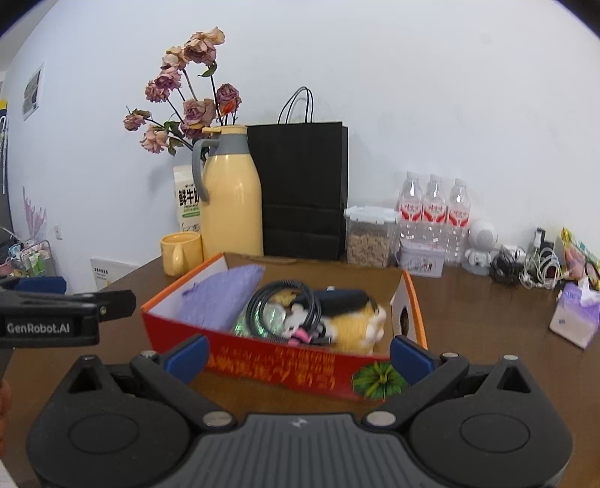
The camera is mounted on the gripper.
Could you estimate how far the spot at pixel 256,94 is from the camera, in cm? Approx. 66.9 centimeters
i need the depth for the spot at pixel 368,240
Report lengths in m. Approx. 0.605 meters
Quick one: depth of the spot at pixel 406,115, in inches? Approx. 23.2 inches
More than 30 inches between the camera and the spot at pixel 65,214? Yes
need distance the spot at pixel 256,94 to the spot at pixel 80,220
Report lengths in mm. Approx. 1108 millimeters
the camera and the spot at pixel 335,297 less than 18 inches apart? Yes
